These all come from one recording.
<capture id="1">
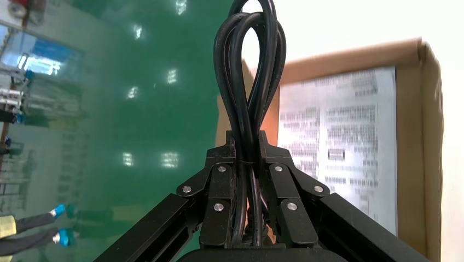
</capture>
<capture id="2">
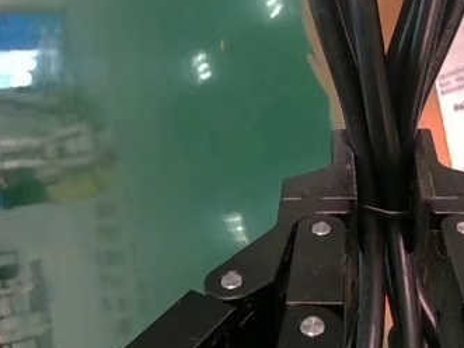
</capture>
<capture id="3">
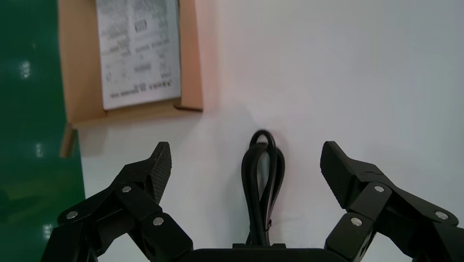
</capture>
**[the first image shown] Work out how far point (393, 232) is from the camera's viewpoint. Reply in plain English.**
249 millimetres from the camera.

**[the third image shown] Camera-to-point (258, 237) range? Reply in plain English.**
About 243 millimetres from the camera.

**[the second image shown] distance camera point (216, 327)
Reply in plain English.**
Point (216, 327) sits about 100 millimetres away.

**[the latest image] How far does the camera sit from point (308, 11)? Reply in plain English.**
Estimated at 245 millimetres.

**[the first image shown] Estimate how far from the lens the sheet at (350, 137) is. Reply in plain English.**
288 millimetres, roughly.

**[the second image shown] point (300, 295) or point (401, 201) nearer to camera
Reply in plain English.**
That's point (300, 295).

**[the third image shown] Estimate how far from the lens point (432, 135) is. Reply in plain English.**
Depth: 210 millimetres.

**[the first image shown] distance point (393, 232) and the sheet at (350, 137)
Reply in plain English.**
Around 111 millimetres.

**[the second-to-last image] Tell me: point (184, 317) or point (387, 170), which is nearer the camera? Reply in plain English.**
That would be point (184, 317).

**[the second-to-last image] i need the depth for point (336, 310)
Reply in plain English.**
Its depth is about 99 millimetres.

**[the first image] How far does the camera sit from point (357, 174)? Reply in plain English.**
278 millimetres from the camera.

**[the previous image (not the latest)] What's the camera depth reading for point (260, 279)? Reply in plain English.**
The depth is 110 millimetres.

